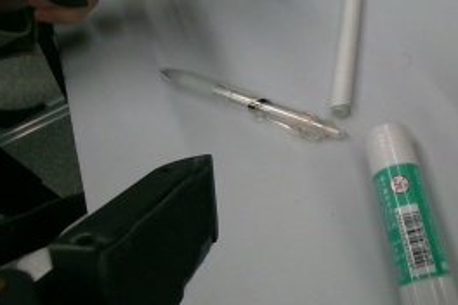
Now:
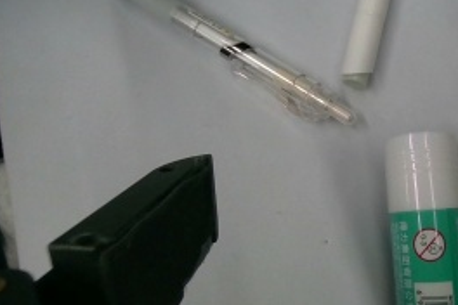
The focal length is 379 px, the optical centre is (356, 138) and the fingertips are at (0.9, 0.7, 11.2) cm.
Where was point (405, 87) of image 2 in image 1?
[372, 112]
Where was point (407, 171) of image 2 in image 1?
[378, 146]
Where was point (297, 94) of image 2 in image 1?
[303, 124]
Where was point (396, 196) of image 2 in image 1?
[374, 163]
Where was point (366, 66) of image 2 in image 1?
[346, 100]
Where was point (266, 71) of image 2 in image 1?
[280, 114]
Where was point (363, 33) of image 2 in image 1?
[341, 83]
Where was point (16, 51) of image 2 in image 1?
[96, 129]
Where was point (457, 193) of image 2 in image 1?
[411, 155]
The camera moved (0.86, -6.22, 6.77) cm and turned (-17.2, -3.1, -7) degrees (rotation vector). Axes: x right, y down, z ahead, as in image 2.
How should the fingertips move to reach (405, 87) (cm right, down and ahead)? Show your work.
In image 1: (372, 112)
Lens distortion: small
With the camera's turn undone = (372, 112) rotated by (17.2, 3.1, 7) degrees = (405, -5)
Parallax in y = -5 - 87 = -92 px
Pixels from centre = -5 - 138 = -143 px
Depth = (focal length * move down - pixels from centre * move ahead) / parallax = (379 * (-6.22) - (-143) * 6.77) / (-92) = (-2357.38 - (-968.11)) / (-92) = -1389.27 / (-92) = 15.1 cm
Right of the camera = (x - centre x) * depth / focal length = (405 - 356) * 15.1 / 379 = 2.0 cm
Down from the camera = (y - centre y) * depth / focal length = (87 - 138) * 15.1 / 379 = -2.0 cm
From the fingertips = (right, down, depth) - fingertips = (2.0, -2.0, 15.1) - (0.9, 0.7, 11.2) = (1.1, -2.7, 3.9) cm
Would closing now pinch that exact spot? no
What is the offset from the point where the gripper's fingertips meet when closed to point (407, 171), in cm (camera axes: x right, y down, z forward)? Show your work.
In image 1: (378, 146)
Lens distortion: small
With the camera's turn undone = (378, 146) rotated by (17.2, 3.1, 7) degrees = (406, 34)
Parallax in y = 34 - 171 = -137 px
Pixels from centre = 34 - 138 = -104 px
Depth = (focal length * move down - pixels from centre * move ahead) / parallax = (379 * (-6.22) - (-104) * 6.77) / (-137) = (-2357.38 - (-704.08)) / (-137) = -1653.3 / (-137) = 12.1 cm
Right of the camera = (x - centre x) * depth / focal length = (407 - 356) * 12.1 / 379 = 1.6 cm
Down from the camera = (y - centre y) * depth / focal length = (171 - 138) * 12.1 / 379 = 1.1 cm
From the fingertips = (right, down, depth) - fingertips = (1.6, 1.1, 12.1) - (0.9, 0.7, 11.2) = (0.7, 0.4, 0.9) cm
Would closing now pinch that exact spot? maybe
